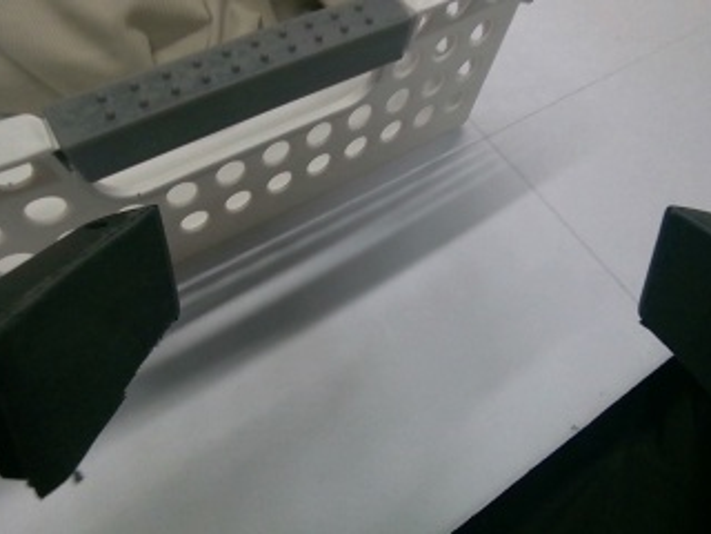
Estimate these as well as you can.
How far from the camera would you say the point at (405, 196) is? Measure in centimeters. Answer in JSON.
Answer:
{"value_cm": 18.4}
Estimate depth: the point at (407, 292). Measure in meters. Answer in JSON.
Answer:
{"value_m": 0.168}
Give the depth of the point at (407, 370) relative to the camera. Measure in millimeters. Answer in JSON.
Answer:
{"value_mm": 156}
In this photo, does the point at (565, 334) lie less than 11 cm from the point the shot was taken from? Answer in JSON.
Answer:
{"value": false}
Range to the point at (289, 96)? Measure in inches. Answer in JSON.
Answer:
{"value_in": 4.2}
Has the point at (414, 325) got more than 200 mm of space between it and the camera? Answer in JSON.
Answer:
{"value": false}
